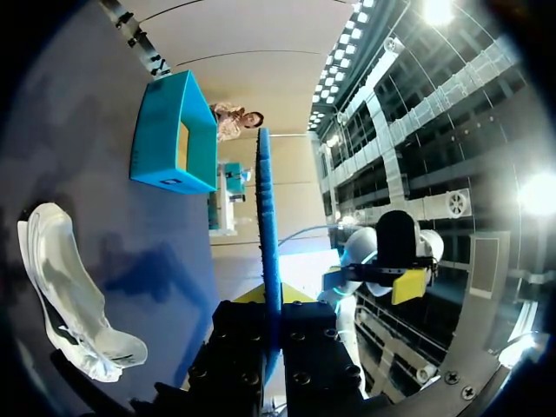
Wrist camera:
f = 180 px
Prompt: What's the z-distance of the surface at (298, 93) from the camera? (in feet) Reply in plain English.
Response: It's 6.7 ft away.

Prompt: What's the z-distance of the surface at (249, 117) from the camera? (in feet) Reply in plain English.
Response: Approximately 5.9 ft.

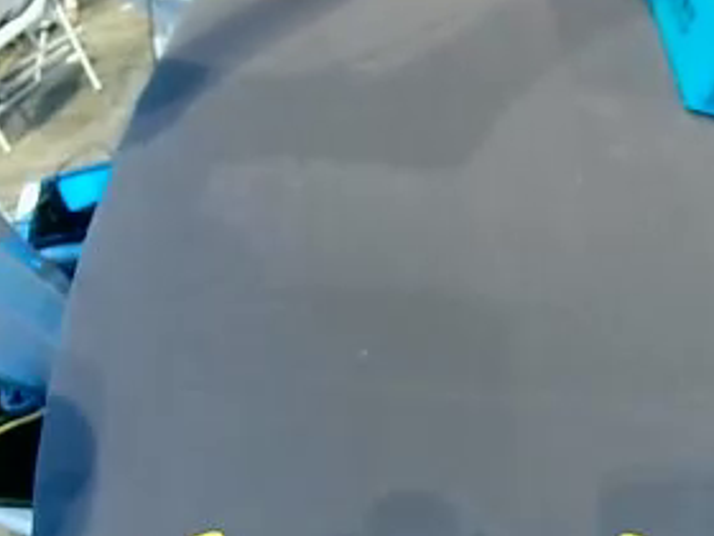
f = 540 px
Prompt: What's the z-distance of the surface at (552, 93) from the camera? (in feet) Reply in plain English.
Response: It's 1.8 ft away.

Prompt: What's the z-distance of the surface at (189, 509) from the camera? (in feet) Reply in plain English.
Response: Approximately 1.3 ft.

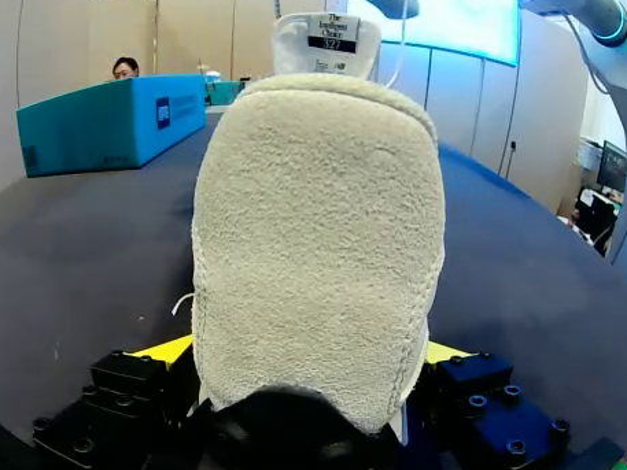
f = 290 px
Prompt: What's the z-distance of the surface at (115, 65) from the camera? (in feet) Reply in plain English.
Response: It's 4.6 ft away.

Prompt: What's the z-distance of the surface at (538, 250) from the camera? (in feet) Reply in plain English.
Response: Approximately 0.8 ft.

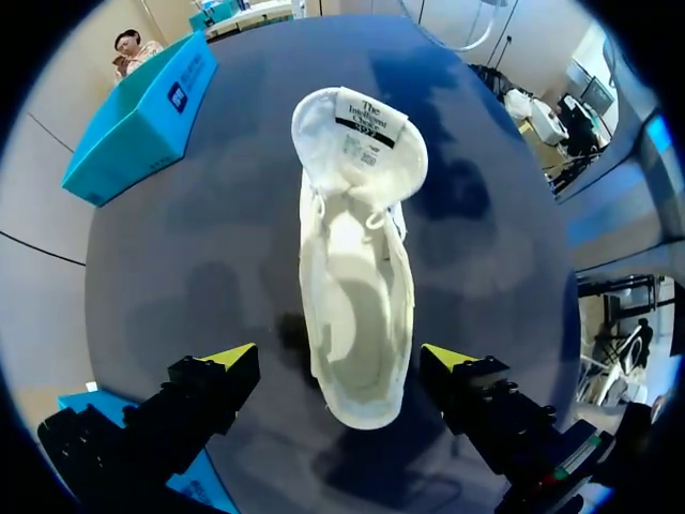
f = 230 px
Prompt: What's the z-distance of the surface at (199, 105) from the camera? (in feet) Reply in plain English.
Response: It's 1.0 ft away.

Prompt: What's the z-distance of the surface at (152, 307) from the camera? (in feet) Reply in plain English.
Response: Approximately 0.8 ft.

